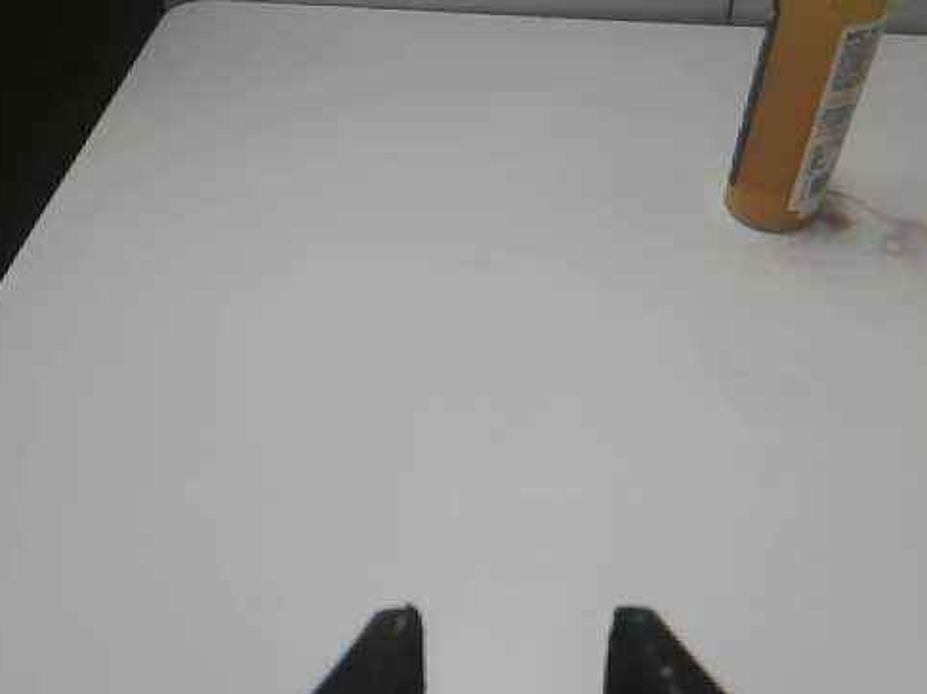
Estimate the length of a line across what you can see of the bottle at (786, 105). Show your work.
Actual size ≈ 4.8 cm
Opposite edges: (751, 96), (849, 121)
Apparent size = √((849 − 751)² + (121 − 96)²) = 101 px
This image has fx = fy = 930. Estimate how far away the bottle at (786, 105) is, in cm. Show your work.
Depth = focal length × actual size / apparent size = 930 × 4.8 / 101 = 44.2 cm
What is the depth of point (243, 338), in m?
0.47
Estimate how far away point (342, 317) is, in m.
0.48
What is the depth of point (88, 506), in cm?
40.4
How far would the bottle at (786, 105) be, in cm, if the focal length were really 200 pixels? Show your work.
Depth = focal length × actual size / apparent size = 200 × 4.8 / 101 = 9.5 cm
